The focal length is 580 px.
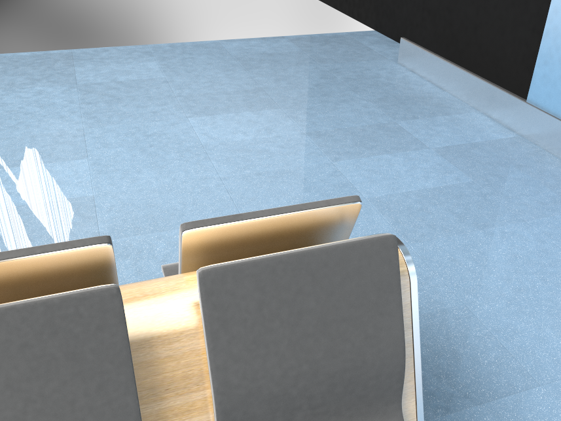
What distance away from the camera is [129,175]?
354cm

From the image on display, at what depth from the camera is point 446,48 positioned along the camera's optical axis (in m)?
5.50

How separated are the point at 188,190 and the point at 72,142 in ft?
3.48

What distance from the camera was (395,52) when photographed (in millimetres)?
5989

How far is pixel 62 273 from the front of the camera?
1397 millimetres

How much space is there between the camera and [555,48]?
3.80 meters

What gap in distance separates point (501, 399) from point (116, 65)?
4494 millimetres

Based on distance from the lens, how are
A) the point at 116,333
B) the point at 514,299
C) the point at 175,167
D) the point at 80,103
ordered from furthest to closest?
1. the point at 80,103
2. the point at 175,167
3. the point at 514,299
4. the point at 116,333

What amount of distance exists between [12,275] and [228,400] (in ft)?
1.87

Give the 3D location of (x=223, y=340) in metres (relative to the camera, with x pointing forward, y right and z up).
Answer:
(1.30, -0.13, -0.29)

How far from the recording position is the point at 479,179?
11.8ft

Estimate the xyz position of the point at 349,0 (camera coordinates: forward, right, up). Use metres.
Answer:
(7.24, 0.87, 2.63)

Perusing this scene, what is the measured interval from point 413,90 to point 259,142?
5.64ft

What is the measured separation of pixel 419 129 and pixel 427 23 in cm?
200

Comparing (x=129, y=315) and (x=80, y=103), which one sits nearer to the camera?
(x=129, y=315)

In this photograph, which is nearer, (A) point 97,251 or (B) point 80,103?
(A) point 97,251

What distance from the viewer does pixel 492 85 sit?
14.4ft

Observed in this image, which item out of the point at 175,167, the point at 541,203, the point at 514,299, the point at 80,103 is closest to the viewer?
the point at 514,299

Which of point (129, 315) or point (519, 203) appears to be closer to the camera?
point (129, 315)

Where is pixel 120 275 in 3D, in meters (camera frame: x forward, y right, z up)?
(2.70, -0.74, -0.30)

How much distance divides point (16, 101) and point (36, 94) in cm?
20

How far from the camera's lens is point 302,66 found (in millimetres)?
5489

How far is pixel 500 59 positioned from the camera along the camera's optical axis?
4.81 metres
